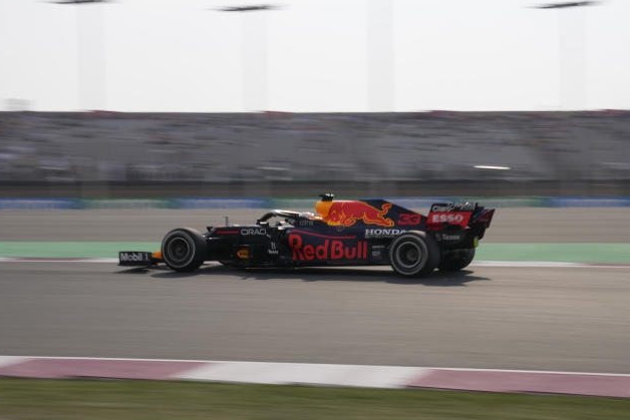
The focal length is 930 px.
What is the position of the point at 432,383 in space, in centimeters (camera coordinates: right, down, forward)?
(79, 116, 619)

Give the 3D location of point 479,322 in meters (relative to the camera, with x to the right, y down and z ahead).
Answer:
(1.55, 1.06, 8.79)

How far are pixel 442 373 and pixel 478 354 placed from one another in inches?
33.1

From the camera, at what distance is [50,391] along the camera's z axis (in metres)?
5.83

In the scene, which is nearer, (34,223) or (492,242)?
(492,242)

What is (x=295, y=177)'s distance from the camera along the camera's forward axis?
1756 inches

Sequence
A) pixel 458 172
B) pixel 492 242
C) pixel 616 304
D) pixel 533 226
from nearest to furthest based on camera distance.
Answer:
pixel 616 304 → pixel 492 242 → pixel 533 226 → pixel 458 172

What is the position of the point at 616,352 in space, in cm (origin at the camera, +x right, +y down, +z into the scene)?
(239, 113, 733)

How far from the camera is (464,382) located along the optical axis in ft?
20.4

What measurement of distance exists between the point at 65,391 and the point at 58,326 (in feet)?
9.95

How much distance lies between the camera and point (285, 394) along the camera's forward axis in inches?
228

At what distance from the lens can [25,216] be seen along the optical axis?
28007mm

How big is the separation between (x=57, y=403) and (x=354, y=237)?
7.63 m

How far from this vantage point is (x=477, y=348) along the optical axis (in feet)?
24.7

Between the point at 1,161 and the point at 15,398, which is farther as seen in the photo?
the point at 1,161

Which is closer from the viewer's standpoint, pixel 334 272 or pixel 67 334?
pixel 67 334

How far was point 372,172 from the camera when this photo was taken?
44413 millimetres

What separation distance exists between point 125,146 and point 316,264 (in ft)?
128

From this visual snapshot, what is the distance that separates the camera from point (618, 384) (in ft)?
20.3

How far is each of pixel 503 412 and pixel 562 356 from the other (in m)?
2.22

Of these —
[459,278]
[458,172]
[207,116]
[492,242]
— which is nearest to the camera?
[459,278]

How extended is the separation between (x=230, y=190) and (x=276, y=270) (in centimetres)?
2123

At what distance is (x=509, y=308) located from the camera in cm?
961
